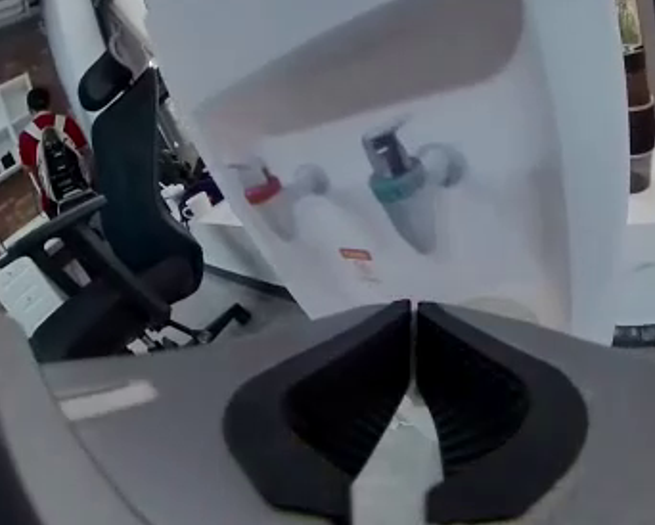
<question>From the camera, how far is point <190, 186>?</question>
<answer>~1525 millimeters.</answer>
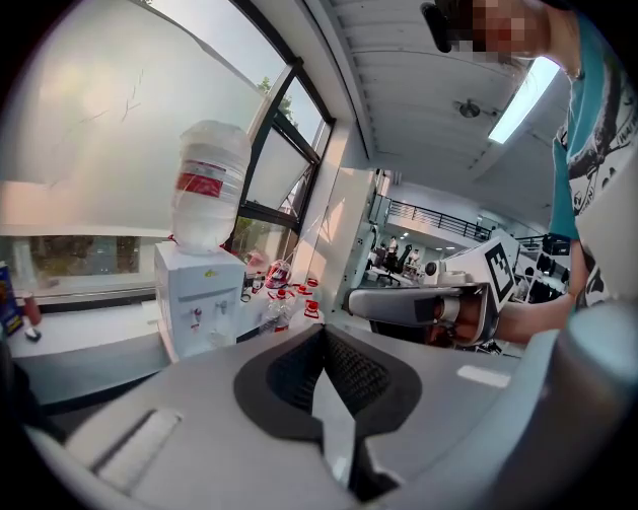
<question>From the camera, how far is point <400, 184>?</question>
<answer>~6252 millimeters.</answer>
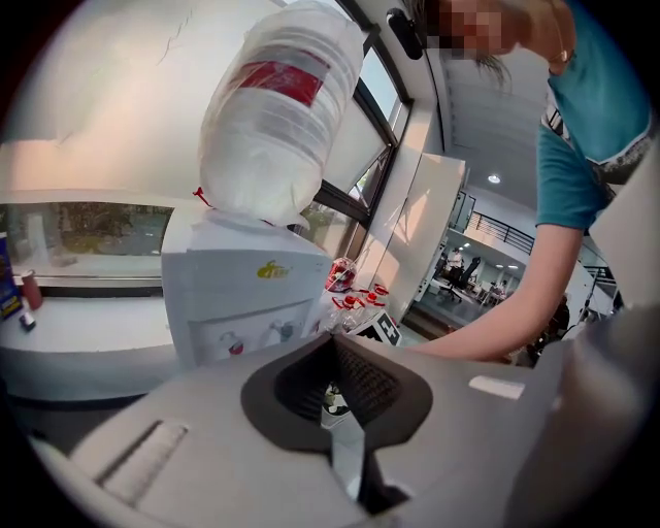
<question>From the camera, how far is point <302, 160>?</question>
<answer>~216 millimeters.</answer>
